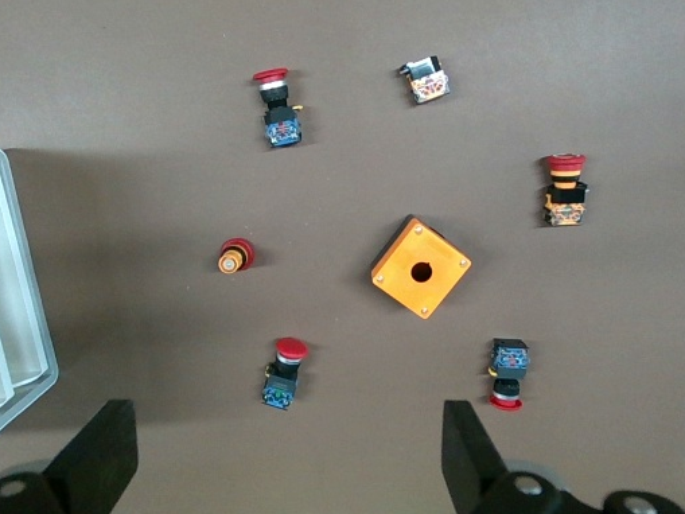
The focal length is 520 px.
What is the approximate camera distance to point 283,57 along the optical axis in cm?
54.8

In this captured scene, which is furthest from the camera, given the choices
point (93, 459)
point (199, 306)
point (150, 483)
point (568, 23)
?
point (150, 483)

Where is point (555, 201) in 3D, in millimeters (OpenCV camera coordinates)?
(227, -60, 558)

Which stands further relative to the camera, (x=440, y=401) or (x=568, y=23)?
(x=440, y=401)

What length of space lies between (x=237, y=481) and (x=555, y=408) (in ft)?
1.342

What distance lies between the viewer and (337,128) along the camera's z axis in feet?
1.855

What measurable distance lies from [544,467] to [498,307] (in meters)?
0.223

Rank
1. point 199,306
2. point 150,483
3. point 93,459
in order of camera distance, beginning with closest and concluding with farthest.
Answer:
point 93,459 < point 199,306 < point 150,483

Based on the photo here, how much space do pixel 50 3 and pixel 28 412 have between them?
0.491 meters

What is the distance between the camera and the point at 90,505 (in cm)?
12.3

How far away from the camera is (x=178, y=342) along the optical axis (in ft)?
2.067

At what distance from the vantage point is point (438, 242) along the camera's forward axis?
20.87 inches

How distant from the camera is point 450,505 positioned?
0.679 metres

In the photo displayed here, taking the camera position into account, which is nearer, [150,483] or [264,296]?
[264,296]

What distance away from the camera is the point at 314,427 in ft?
2.148

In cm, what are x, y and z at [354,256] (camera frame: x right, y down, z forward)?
(1.4, -0.1, 60.0)

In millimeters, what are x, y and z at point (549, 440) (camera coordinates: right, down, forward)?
(257, 227, 654)

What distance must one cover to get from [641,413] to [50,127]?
77.2cm

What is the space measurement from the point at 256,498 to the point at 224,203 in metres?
0.386

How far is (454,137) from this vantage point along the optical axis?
1.856 feet

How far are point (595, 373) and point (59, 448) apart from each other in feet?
2.221

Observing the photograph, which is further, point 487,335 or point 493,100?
point 487,335

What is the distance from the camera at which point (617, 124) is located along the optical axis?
0.559 metres
